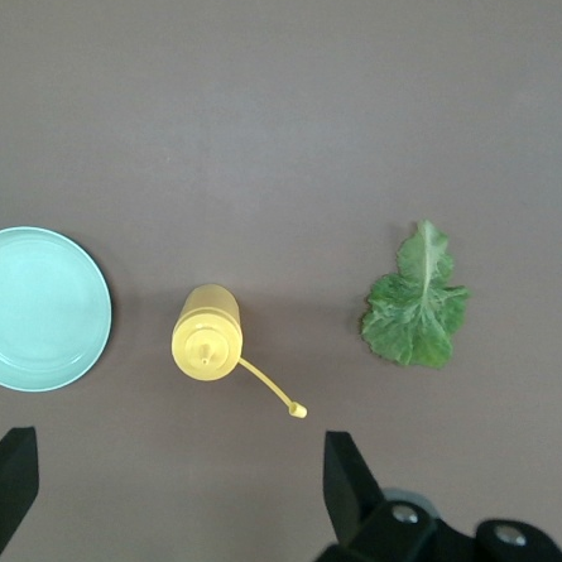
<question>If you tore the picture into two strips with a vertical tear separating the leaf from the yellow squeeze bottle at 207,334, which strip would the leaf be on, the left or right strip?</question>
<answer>Right</answer>
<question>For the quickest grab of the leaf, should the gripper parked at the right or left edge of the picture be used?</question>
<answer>Right</answer>
